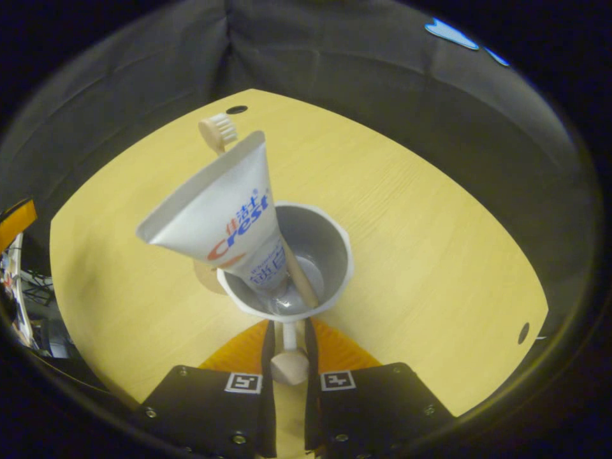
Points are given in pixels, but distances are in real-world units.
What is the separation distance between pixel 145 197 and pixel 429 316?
46.8cm

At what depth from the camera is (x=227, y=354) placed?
0.09m

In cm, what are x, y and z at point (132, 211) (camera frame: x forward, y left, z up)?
(25.5, 29.4, 3.7)

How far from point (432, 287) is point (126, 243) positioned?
443mm

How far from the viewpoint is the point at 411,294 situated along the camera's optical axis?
21.0cm

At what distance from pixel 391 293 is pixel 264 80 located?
874mm

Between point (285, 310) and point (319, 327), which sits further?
point (285, 310)

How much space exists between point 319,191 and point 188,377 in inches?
10.66

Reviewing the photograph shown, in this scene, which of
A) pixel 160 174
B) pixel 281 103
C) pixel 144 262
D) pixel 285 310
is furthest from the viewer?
pixel 281 103

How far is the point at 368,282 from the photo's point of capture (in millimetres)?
218

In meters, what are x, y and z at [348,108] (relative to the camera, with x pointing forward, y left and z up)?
(0.449, -0.120, 0.363)

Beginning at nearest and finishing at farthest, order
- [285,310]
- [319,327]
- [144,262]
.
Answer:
[319,327] < [285,310] < [144,262]

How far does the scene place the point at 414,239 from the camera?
0.25 m

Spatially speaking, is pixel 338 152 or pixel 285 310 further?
pixel 338 152

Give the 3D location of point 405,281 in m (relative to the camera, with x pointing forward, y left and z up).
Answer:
(0.218, -0.120, -0.069)

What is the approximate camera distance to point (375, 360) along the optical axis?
0.08 meters

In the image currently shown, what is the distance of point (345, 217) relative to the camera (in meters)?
0.26

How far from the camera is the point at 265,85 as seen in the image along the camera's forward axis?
1.991 feet

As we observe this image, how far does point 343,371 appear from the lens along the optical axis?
0.233 ft

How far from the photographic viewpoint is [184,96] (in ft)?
1.79

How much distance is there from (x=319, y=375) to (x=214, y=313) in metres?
0.17

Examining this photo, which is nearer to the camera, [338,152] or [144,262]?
[144,262]

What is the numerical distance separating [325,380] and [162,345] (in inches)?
8.79
